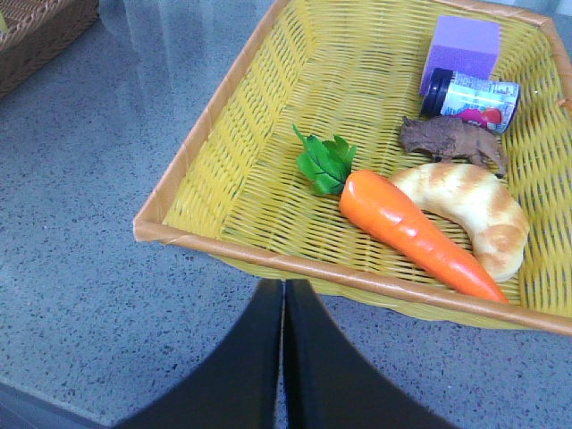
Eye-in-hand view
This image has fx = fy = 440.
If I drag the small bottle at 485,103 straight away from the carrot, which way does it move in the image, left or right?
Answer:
right
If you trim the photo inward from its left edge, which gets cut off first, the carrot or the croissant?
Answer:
the carrot
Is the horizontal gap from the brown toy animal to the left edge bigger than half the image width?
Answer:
yes
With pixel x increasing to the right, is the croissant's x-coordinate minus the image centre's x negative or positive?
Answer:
positive
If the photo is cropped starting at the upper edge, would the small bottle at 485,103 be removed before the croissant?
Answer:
yes
